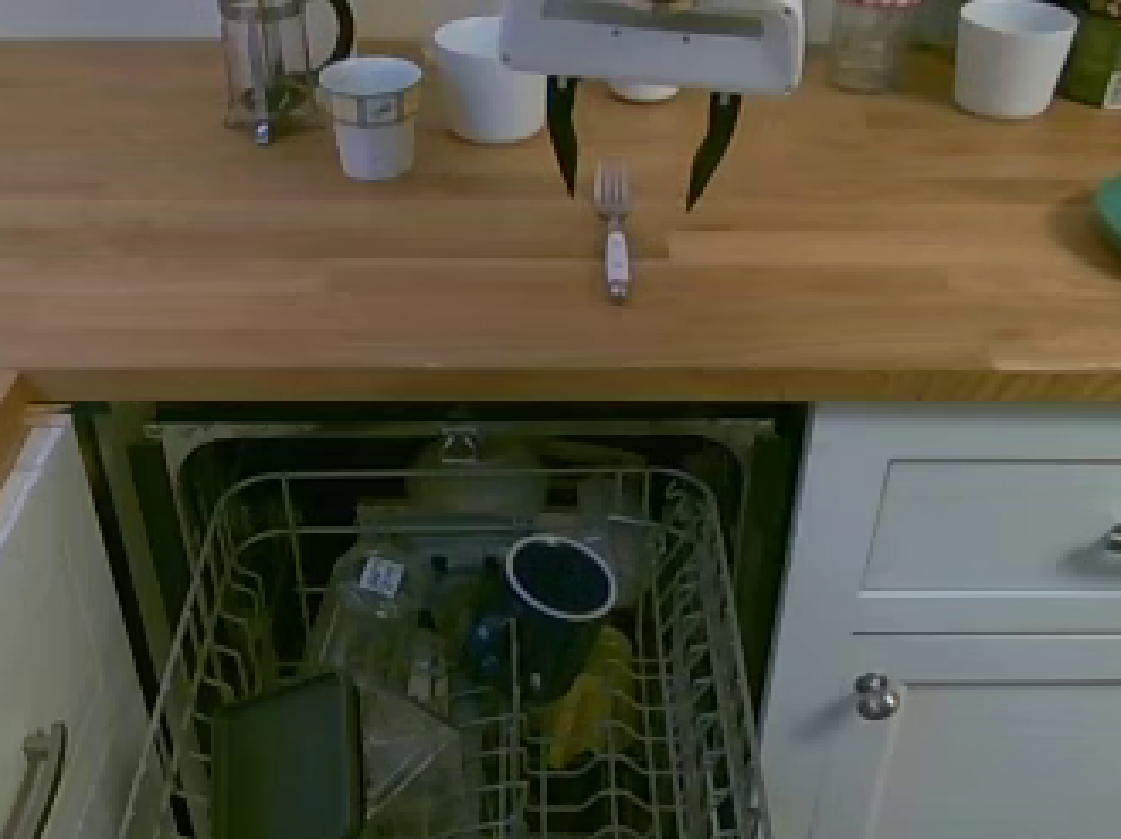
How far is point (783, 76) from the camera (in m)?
0.867
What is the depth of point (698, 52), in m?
0.864
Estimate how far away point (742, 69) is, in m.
0.868
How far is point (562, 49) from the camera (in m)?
0.876
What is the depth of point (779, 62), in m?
0.861
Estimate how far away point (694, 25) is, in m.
0.854
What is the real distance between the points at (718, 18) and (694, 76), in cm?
4.1
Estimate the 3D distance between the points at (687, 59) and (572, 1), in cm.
8.3
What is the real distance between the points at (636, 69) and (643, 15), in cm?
3.6
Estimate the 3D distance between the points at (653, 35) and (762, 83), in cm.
7.8
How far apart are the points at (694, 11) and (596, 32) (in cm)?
6.4
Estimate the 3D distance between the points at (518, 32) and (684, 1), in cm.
11.0
